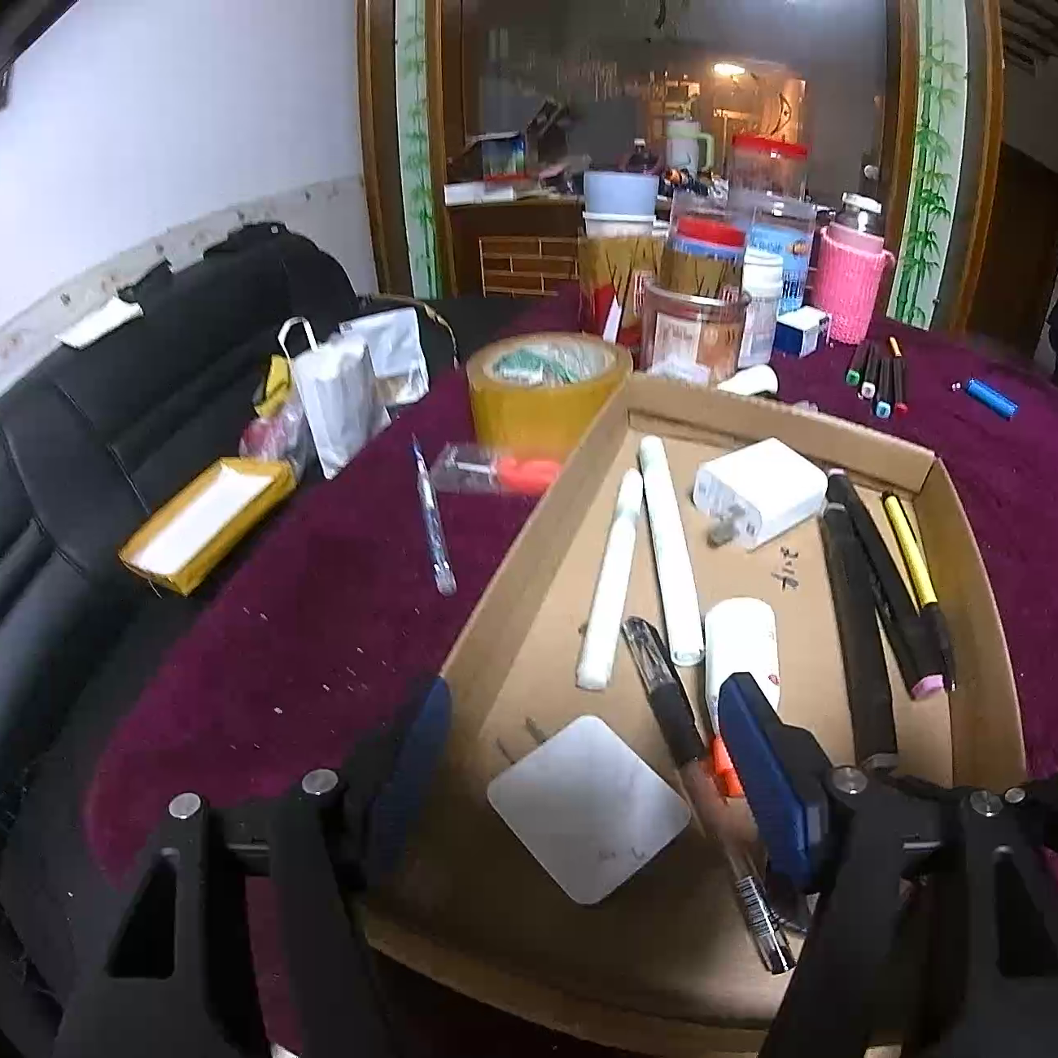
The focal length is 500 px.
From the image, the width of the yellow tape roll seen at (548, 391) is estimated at 86 millimetres.
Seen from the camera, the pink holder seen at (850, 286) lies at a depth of 456 millimetres.
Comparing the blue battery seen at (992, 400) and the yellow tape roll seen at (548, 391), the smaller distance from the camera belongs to the yellow tape roll.
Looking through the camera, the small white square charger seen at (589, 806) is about 134 millimetres away.
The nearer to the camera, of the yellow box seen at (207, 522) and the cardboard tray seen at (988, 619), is the cardboard tray.
